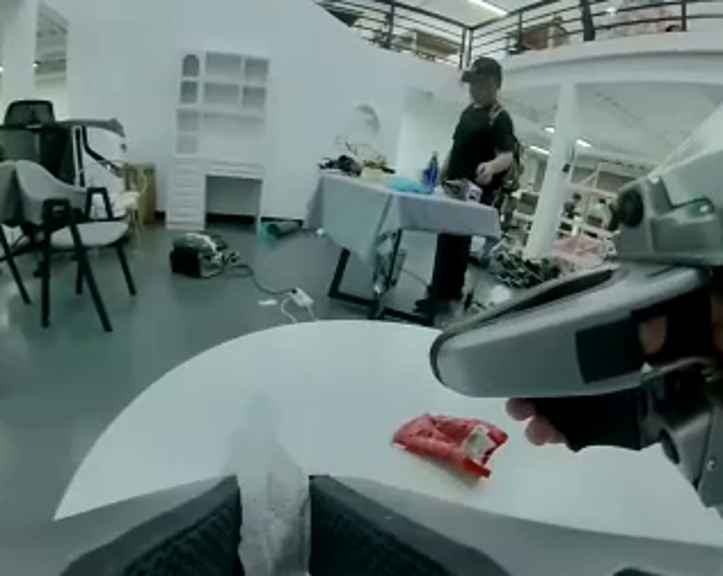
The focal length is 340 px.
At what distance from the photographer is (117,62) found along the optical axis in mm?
3048

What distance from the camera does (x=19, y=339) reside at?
117.3cm

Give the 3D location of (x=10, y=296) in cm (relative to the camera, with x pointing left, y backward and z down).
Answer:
(219.7, -148.6, 2.2)

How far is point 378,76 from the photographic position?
14.266ft

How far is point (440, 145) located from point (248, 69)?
4.309 meters

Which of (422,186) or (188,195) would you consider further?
(188,195)

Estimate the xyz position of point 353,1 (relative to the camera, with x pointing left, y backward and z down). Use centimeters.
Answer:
(-11.9, -553.2, -533.8)

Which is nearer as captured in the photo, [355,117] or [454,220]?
[454,220]

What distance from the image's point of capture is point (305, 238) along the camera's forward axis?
410.8 cm

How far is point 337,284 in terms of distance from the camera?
2396 mm

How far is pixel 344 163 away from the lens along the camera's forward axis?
4.286 m

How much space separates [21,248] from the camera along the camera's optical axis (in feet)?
6.171

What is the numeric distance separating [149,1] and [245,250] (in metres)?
3.348

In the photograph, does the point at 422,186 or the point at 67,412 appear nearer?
the point at 67,412

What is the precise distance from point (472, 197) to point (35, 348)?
2.505 meters

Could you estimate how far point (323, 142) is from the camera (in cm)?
432.7

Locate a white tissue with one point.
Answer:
[268,536]

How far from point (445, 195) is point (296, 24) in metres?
3.403
